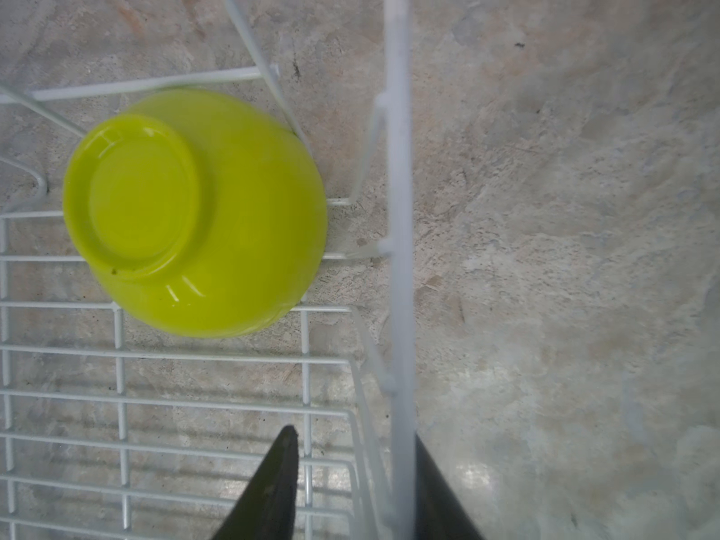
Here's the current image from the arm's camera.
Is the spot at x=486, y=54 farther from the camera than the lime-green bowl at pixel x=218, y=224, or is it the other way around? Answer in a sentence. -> In terms of distance to the camera, between the spot at x=486, y=54 and the lime-green bowl at pixel x=218, y=224 the larger belongs to the spot at x=486, y=54.
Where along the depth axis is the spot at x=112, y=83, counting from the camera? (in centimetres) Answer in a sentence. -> Relative to the camera, the spot at x=112, y=83 sits at a depth of 18.9 centimetres.
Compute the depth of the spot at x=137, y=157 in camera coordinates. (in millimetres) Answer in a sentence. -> In camera coordinates, the spot at x=137, y=157 has a depth of 100 millimetres.
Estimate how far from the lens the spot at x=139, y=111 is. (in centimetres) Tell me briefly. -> The depth of the spot at x=139, y=111 is 10.4 centimetres.
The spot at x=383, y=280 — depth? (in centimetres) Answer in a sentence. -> The distance between the lens and the spot at x=383, y=280 is 17.5 centimetres.
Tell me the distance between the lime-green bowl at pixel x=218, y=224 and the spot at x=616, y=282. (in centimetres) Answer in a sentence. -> The actual distance between the lime-green bowl at pixel x=218, y=224 and the spot at x=616, y=282 is close to 19.2 centimetres.
